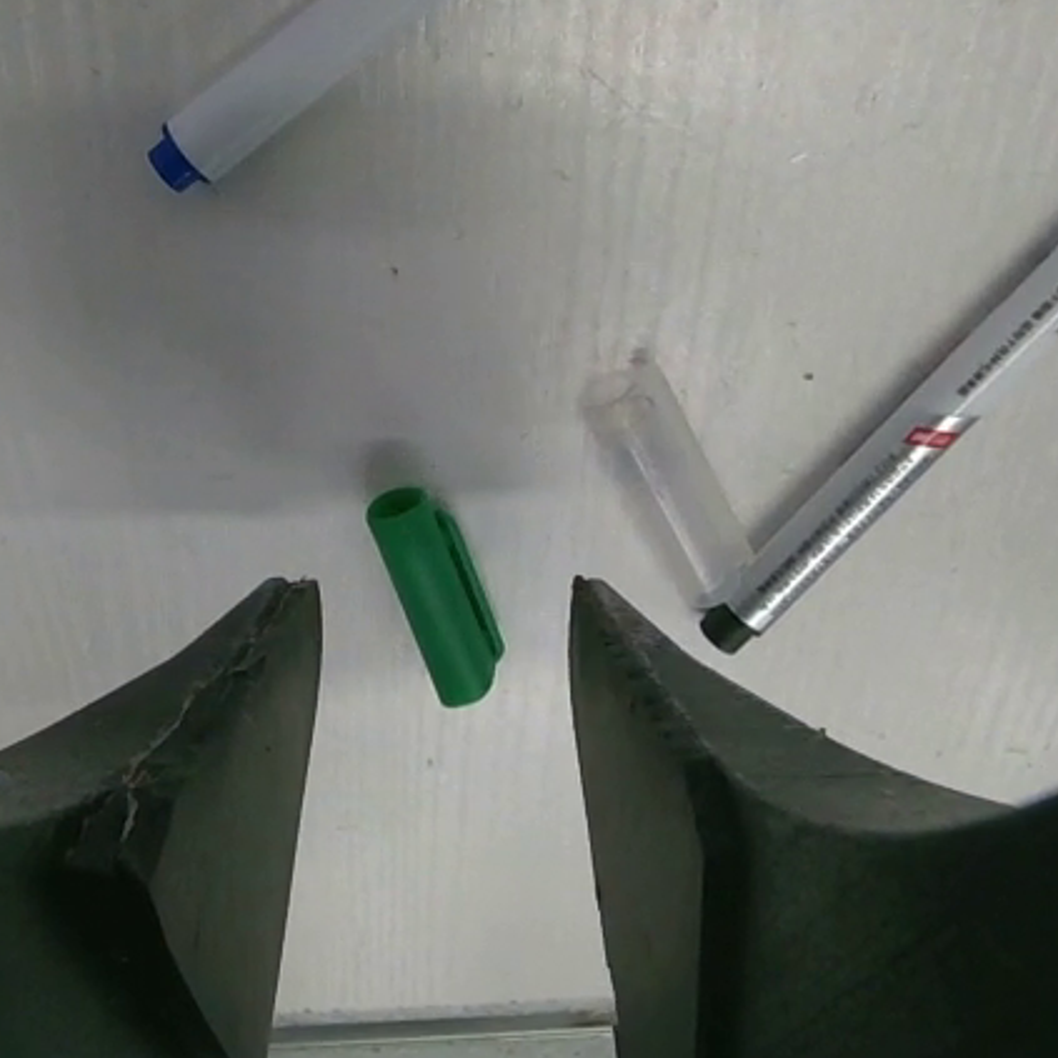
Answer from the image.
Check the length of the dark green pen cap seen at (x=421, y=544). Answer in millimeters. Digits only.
41

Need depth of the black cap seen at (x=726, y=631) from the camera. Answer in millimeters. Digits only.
177

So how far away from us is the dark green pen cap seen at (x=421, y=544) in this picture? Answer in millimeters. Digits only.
163

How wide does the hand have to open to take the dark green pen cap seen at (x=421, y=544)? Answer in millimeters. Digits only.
15

